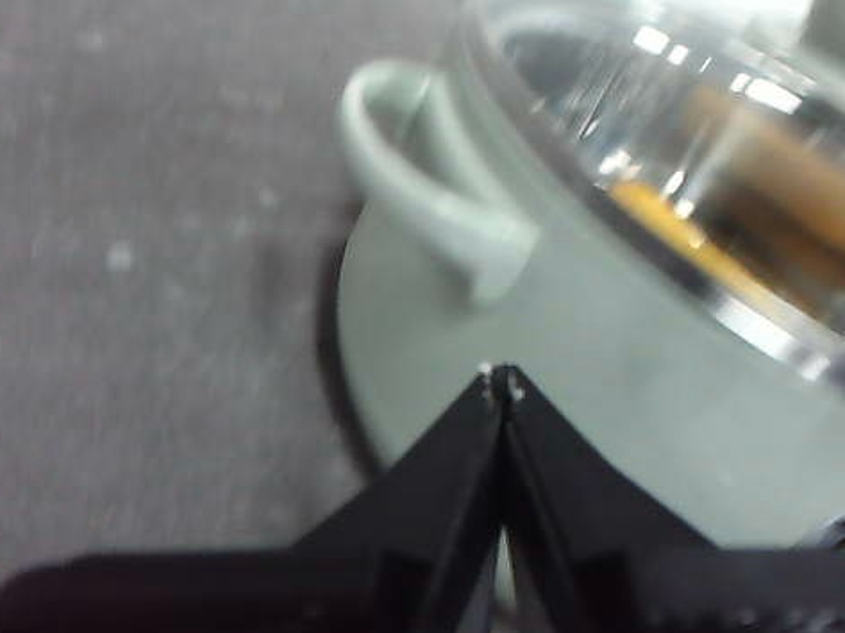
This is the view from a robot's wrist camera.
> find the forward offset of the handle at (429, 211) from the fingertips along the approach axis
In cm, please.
6.6 cm
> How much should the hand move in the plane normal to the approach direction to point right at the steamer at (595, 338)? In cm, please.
right: 2.3 cm, then down: 2.1 cm
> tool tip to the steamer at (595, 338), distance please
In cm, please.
6.5 cm
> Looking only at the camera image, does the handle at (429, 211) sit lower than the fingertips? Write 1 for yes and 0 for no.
0
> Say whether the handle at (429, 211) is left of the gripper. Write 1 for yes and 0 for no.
1
